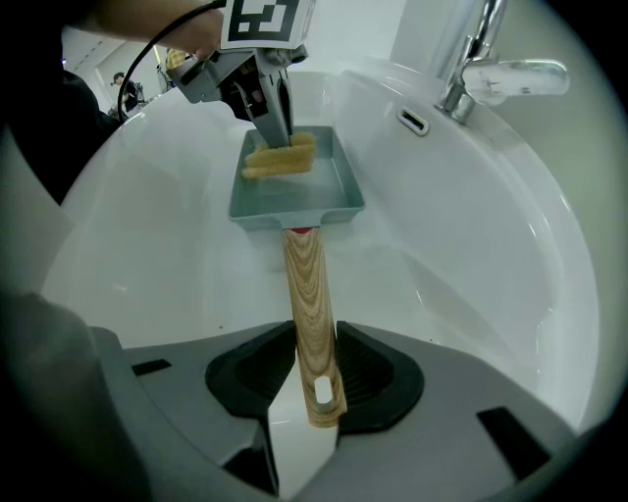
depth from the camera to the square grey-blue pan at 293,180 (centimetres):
21.9
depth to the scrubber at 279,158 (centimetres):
17.1
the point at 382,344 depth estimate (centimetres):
7.0
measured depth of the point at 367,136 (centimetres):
19.3
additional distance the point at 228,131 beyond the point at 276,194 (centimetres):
5.8
